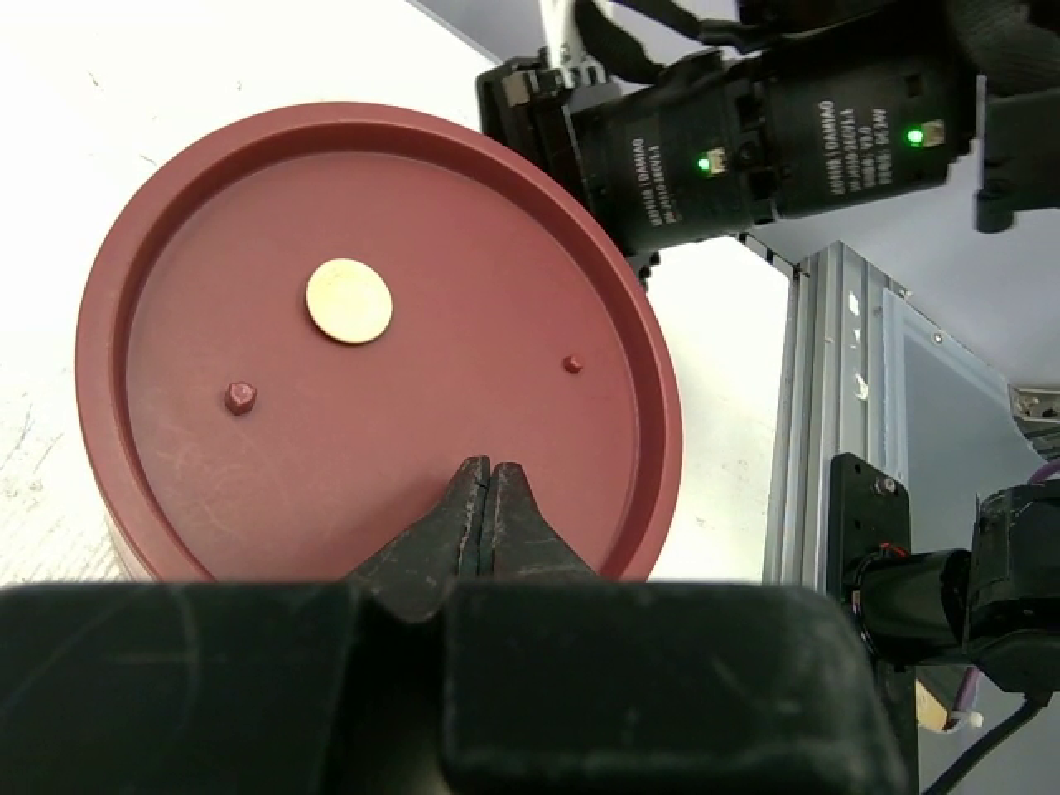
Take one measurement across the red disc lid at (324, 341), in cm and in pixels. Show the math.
Actual size: about 14.4 cm
Endpoints: (78, 343), (661, 340)
Size in pixels = sqrt((661 - 78)^2 + (343 - 340)^2) = 583 px
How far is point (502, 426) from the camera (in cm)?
16.8
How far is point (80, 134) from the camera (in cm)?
26.6
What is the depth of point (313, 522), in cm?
13.4
